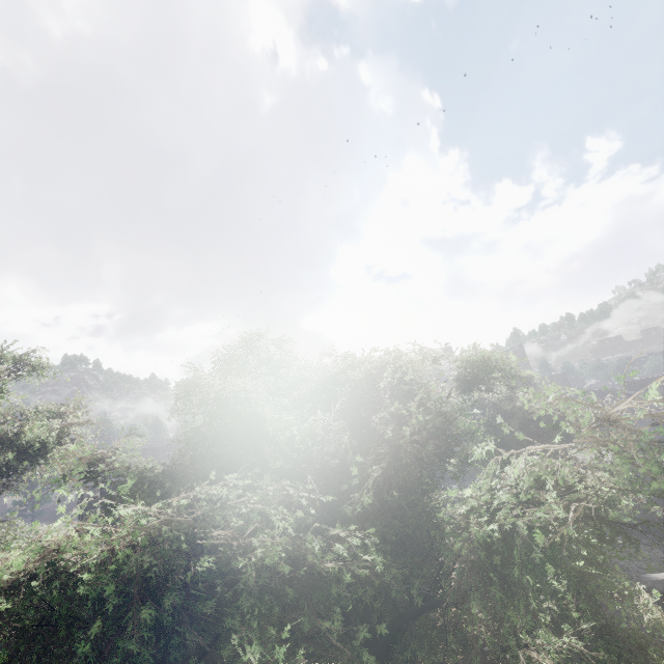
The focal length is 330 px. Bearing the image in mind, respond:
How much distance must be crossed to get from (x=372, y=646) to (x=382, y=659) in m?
0.17

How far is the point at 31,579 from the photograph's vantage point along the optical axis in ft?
7.06

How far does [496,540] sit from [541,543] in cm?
46

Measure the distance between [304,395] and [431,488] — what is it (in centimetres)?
372

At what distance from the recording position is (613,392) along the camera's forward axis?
97.9ft

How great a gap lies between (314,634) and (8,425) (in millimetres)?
7934

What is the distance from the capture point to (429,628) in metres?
4.43

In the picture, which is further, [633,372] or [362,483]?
[362,483]

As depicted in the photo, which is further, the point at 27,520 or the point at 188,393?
the point at 27,520

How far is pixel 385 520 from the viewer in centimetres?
348

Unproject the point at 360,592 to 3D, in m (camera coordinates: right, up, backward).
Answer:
(0.21, -1.88, -2.39)

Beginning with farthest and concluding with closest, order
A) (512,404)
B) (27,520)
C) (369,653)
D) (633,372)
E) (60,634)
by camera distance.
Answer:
(27,520) > (512,404) > (369,653) > (60,634) > (633,372)

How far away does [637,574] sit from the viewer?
11562mm

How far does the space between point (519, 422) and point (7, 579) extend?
15842 millimetres

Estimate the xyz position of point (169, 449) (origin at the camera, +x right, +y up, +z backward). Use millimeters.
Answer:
(-25676, -18621, -52500)

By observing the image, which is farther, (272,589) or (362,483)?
(362,483)

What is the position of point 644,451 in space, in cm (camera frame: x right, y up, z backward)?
(147, -56, -156)

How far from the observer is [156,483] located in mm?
4004

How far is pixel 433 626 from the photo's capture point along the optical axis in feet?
14.8

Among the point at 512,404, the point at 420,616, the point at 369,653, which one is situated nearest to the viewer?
the point at 369,653

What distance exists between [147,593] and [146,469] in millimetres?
1988

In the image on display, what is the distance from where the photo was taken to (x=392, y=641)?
12.5 ft

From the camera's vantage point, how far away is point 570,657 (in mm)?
3598
